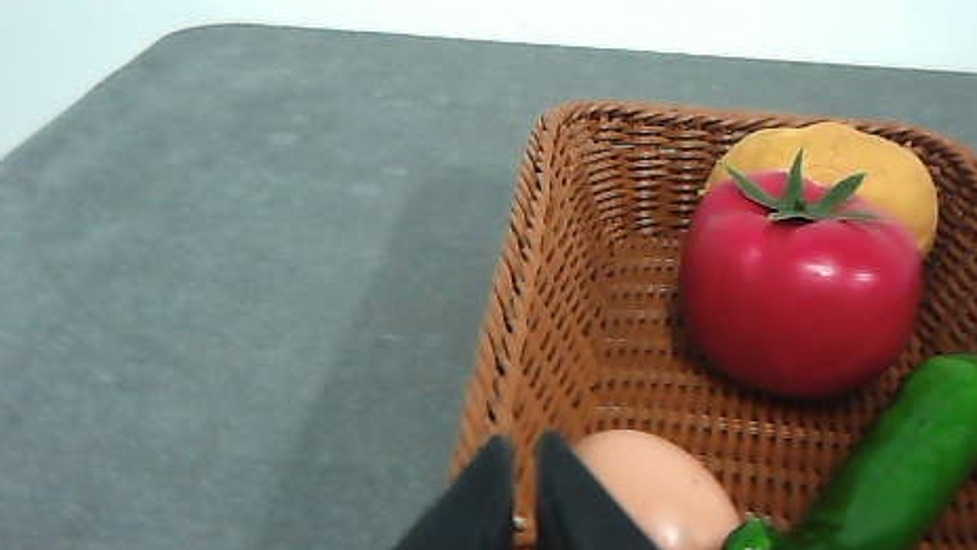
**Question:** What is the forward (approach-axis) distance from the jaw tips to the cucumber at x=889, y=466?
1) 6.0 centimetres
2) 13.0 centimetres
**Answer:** 2

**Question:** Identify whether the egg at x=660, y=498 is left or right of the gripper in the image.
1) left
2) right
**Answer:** 2

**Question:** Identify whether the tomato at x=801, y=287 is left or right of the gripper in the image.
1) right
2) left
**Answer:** 1

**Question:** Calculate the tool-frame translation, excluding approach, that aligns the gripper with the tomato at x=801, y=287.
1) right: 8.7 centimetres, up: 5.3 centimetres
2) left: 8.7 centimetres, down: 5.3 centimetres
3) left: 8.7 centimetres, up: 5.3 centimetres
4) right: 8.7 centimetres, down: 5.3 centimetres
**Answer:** 4

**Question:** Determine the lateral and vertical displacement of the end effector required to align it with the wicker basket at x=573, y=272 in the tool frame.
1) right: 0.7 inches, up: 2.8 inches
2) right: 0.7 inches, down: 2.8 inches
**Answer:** 2

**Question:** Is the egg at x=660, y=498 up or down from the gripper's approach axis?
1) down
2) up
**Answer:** 1

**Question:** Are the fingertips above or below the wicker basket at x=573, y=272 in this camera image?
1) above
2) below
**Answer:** 2

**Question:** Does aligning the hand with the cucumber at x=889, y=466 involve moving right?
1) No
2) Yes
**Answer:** 2

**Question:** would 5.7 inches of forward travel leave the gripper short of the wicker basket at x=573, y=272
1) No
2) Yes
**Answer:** 2

